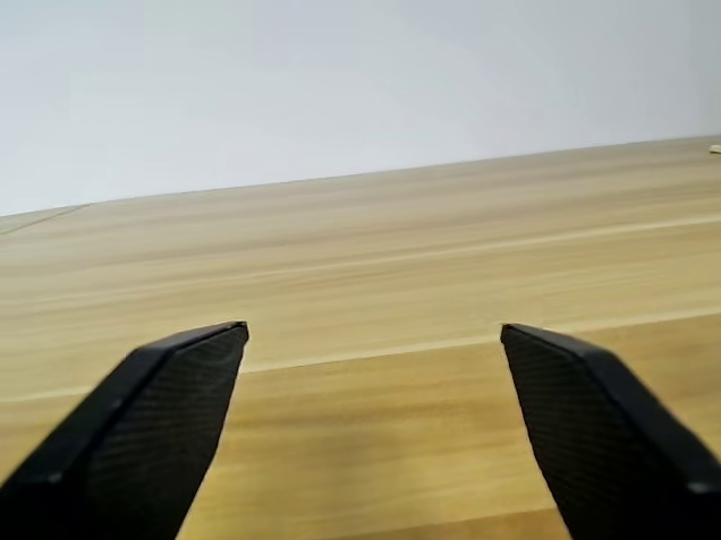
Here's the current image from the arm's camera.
1. Estimate the true distance between the surface at <342, 57> and the surface at <498, 60>. (Unit: centimeters)
Approximately 23.6 cm.
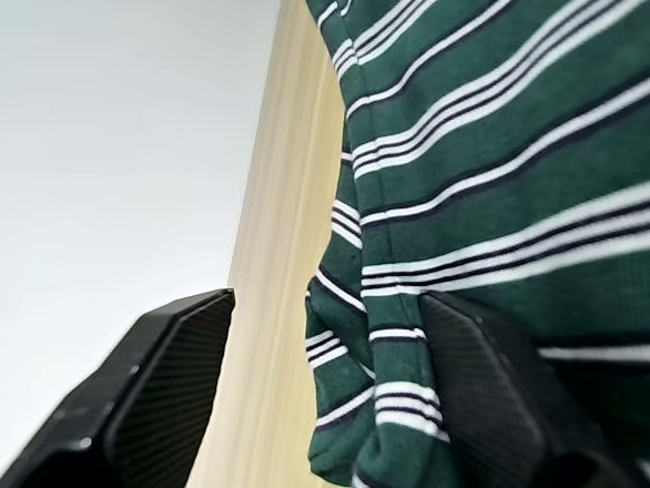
2. Estimate the true distance between the surface at <98, 120> and the surface at <181, 439>. (Unit: centimeters)
Approximately 57.5 cm.
